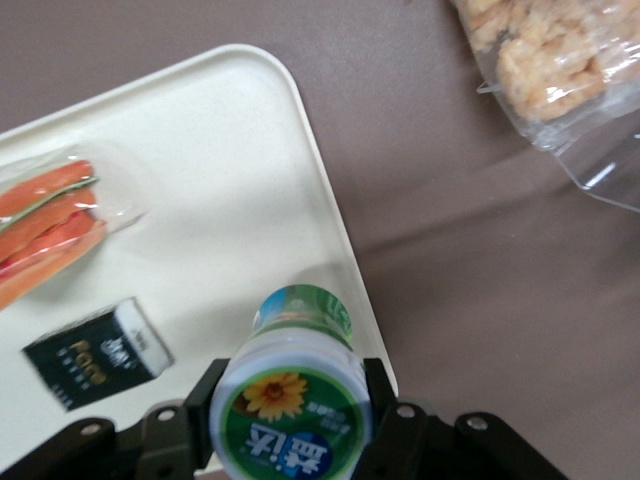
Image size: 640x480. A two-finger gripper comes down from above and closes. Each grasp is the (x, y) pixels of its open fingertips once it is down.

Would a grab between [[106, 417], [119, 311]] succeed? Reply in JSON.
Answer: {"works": false, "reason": "finger_hits_object"}

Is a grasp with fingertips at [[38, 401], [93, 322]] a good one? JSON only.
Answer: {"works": false, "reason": "finger_hits_object"}

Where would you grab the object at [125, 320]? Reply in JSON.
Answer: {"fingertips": [[75, 301], [132, 392]]}

